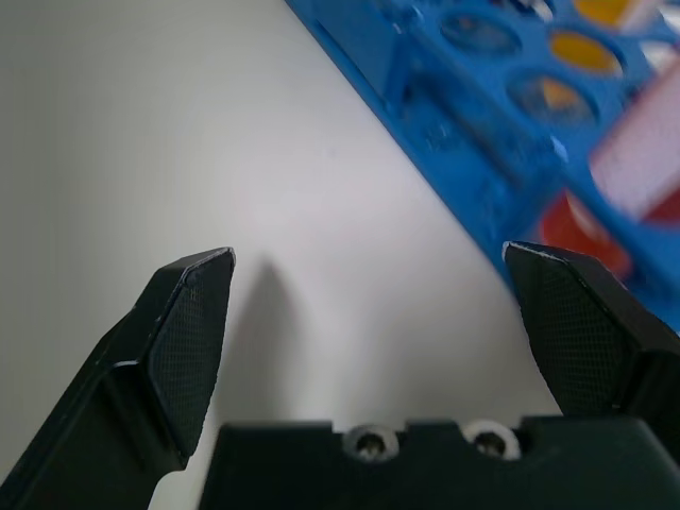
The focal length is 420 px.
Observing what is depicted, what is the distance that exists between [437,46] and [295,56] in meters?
0.07

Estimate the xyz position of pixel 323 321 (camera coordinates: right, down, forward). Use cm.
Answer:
(-0.3, 1.8, 11.4)

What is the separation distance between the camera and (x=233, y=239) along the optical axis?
12.4cm

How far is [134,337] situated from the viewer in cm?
6.3

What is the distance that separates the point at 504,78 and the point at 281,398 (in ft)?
0.36

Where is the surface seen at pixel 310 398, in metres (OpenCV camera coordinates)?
(-0.006, 0.035, 0.102)

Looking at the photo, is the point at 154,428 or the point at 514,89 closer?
the point at 154,428

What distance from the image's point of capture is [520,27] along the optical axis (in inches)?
5.48

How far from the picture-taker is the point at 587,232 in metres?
0.11

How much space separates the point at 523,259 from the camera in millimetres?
94

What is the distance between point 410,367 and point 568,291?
4.6 cm

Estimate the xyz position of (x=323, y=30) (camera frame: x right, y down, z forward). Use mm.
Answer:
(-5, -98, 183)

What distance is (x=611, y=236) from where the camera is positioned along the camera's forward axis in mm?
100

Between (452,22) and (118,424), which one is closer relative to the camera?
(118,424)

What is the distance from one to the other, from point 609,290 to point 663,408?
1.9 centimetres

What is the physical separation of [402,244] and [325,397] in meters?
0.05

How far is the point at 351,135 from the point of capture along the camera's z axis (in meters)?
0.15

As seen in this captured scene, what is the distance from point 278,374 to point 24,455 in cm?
5.9

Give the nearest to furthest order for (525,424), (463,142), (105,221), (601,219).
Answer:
(525,424) → (601,219) → (105,221) → (463,142)

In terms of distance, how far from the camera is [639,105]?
3.36 inches

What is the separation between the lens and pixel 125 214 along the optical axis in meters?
0.12

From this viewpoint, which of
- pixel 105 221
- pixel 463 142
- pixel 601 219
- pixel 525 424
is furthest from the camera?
pixel 463 142

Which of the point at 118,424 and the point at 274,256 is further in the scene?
the point at 274,256
